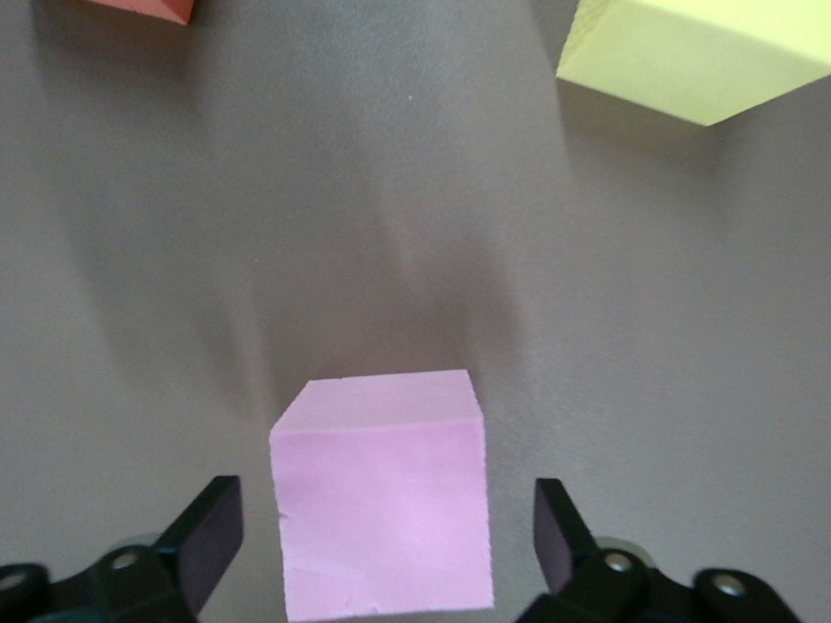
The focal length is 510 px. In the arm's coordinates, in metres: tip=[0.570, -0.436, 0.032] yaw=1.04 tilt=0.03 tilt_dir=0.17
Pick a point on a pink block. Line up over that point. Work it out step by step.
Pink block: at (383, 500)
Going straight down, the gripper lands at: (388, 507)
Gap right in the image ≈ 0.001 m
Gap up in the image ≈ 0.017 m
Image right, in the arm's axes = (cos(yaw), sin(yaw)) = (cos(1.04), sin(1.04)) = (0.506, 0.862)
Image up, in the arm's axes = (-sin(yaw), cos(yaw)) = (-0.862, 0.506)
Move = gap right × image right + gap up × image up = 0.001 × (0.506, 0.862) + 0.017 × (-0.862, 0.506) = (-0.014, 0.009) m
Goal = tip + move = (0.570, -0.436) + (-0.014, 0.009) = (0.556, -0.427) m
Length of the move = √((-0.014)² + 0.009²) = 0.017 m
Already lined up (within 0.02 m)? 0.017 < 0.02, so yes
